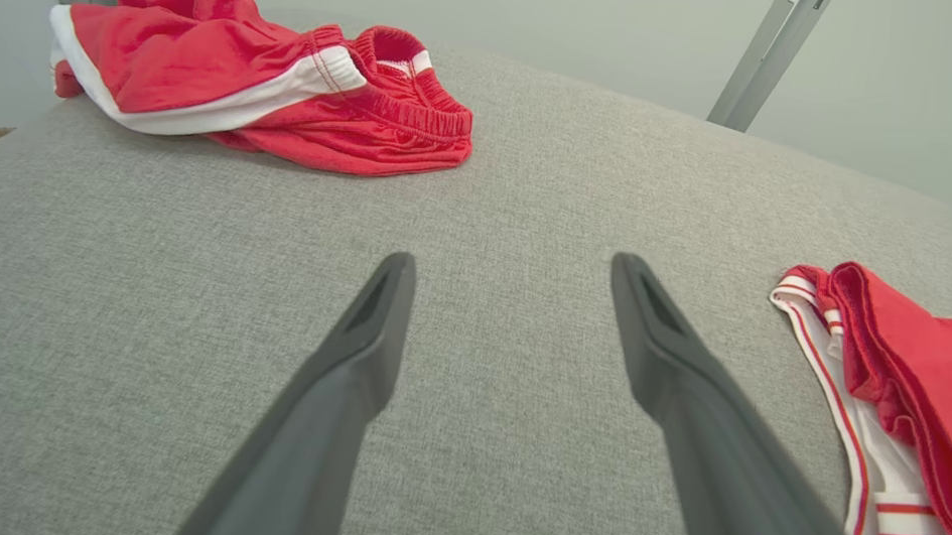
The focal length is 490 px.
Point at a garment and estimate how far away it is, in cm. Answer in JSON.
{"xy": [319, 98], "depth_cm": 26.7}
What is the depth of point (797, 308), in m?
0.28
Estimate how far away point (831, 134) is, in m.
0.81
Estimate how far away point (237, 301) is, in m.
0.21
